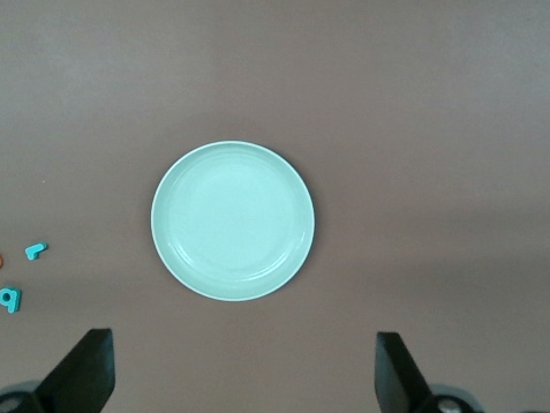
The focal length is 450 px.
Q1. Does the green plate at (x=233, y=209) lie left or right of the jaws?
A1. left

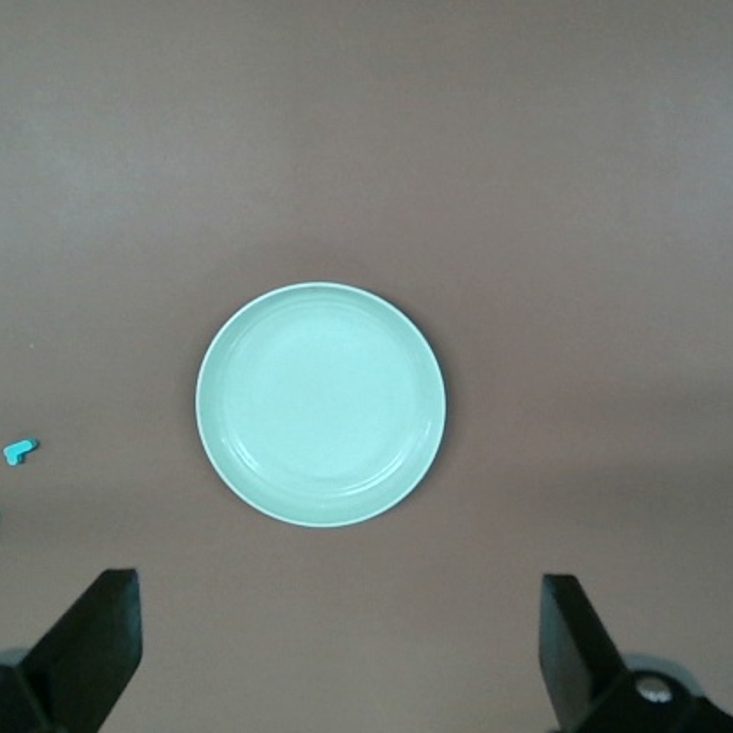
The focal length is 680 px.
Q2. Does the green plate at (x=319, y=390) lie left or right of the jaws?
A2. left

